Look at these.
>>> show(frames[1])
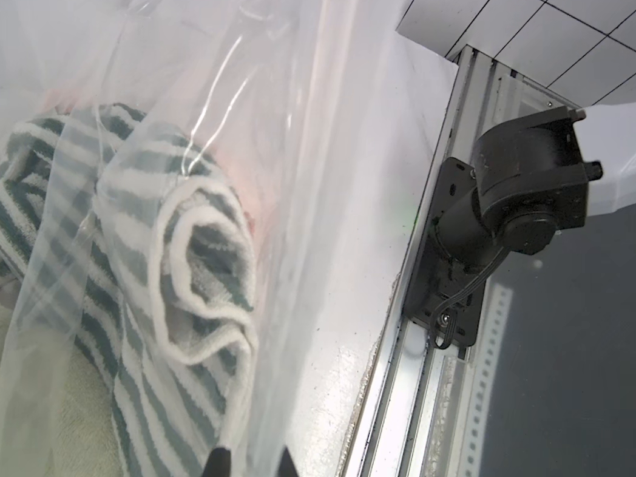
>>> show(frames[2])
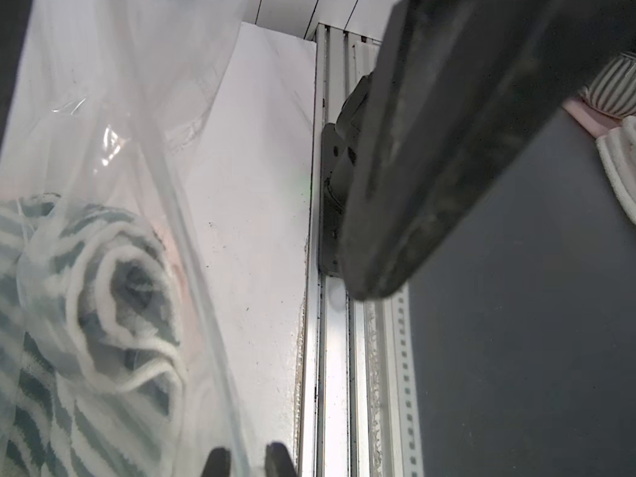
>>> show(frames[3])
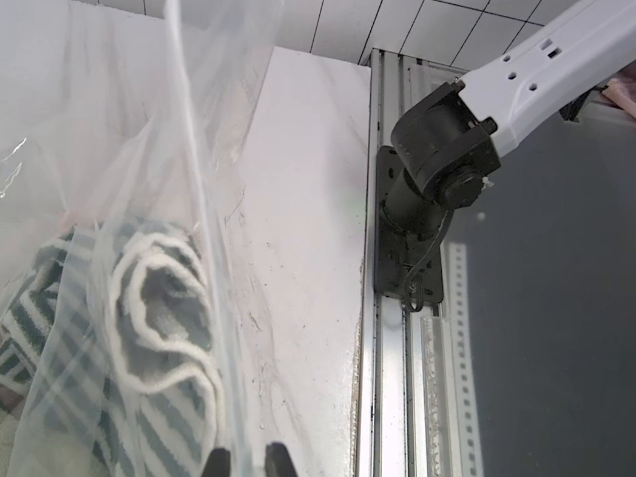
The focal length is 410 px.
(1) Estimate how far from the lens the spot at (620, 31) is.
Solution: 0.340m
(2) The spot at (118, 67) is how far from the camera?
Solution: 0.501m
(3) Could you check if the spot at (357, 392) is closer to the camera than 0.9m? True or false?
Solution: True
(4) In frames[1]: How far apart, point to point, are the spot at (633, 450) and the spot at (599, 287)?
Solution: 0.147m
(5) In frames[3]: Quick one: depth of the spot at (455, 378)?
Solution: 0.422m
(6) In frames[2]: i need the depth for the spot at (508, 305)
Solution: 0.493m
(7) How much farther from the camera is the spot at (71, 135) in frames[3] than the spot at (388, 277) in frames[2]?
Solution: 0.353m
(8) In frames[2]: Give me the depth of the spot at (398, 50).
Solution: 0.079m
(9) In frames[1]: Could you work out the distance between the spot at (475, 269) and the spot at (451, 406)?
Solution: 0.122m
